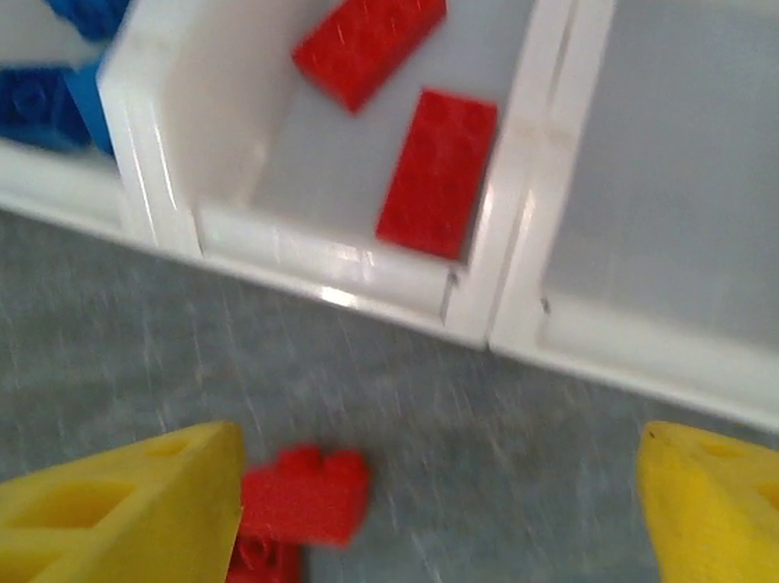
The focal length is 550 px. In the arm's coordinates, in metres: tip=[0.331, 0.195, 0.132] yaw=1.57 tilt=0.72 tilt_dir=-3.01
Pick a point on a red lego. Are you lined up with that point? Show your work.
Red lego: pixel (388, 14)
Going straight down, the gripper lands at: (475, 416)
Offset right in the picture ≈ -0.032 m
Offset up in the picture ≈ 0.160 m
Picture right, in the arm's axes = (cos(yaw), sin(yaw)) = (cos(1.57), sin(1.57)) = (0.001, 1.000)
Picture up, in the arm's axes = (-sin(yaw), cos(yaw)) = (-1.000, 0.001)
Move = offset right × picture right + offset up × picture up = -0.032 × (0.001, 1.000) + 0.160 × (-1.000, 0.001) = (-0.160, -0.032) m
Goal = tip + move = (0.331, 0.195) + (-0.160, -0.032) = (0.171, 0.163) m
Length of the move = √((-0.160)² + (-0.032)²) = 0.163 m
Lined up (within 0.02 m)? 0.163 ≥ 0.02, so no
